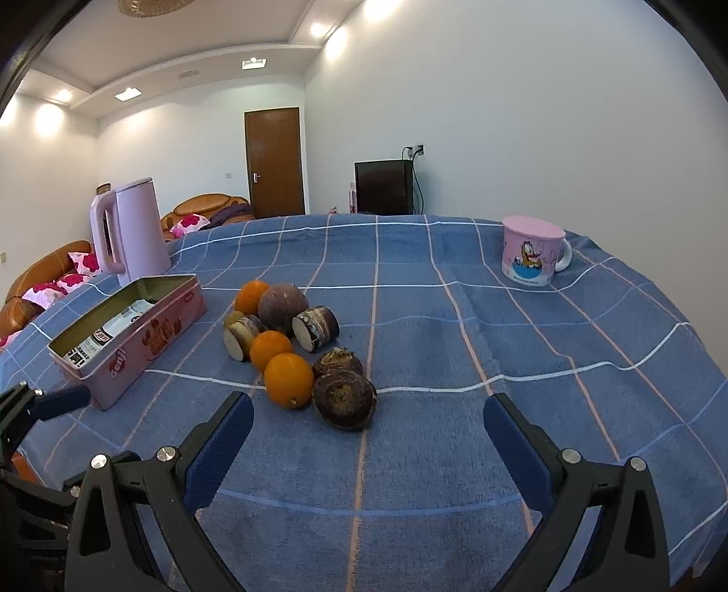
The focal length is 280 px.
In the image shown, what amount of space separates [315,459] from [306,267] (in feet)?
1.077

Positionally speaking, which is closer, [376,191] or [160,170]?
[376,191]

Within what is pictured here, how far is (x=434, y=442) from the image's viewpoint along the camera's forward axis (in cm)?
15.2

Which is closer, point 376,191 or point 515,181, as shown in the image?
point 515,181

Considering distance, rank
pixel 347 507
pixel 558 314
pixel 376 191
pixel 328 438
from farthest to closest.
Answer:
1. pixel 376 191
2. pixel 558 314
3. pixel 328 438
4. pixel 347 507

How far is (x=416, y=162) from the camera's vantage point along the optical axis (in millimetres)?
1612

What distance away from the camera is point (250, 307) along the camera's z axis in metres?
0.263

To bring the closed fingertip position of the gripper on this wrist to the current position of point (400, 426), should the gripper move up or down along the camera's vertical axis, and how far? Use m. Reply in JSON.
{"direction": "down", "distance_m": 0.035}

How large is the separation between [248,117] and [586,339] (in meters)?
4.690

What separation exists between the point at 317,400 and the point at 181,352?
17.3 cm

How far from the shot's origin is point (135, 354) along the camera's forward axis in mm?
201

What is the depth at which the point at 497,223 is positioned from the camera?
45.2 centimetres

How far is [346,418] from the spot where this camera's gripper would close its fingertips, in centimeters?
4.2

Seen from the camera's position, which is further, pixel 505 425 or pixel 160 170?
pixel 160 170

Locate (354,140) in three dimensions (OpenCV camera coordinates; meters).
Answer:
(-0.125, -1.642, 2.302)

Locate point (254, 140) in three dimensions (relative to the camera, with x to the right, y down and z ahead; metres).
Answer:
(-1.719, -2.642, 3.416)

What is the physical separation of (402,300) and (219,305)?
229mm

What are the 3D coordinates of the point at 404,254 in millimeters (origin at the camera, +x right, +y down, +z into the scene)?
(61, -96, 449)

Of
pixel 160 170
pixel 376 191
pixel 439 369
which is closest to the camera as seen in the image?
pixel 439 369

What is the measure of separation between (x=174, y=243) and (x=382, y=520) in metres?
0.688

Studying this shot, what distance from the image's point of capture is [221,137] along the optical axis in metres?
3.154

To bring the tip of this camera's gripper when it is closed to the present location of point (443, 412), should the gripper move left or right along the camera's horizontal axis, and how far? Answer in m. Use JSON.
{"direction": "right", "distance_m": 0.050}

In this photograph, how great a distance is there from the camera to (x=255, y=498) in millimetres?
120

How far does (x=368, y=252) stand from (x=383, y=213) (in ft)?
5.064

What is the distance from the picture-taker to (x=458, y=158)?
1.277m

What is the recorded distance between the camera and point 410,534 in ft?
0.338

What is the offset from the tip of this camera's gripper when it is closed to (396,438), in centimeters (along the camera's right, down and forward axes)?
(1.6, 3.9, 2.8)
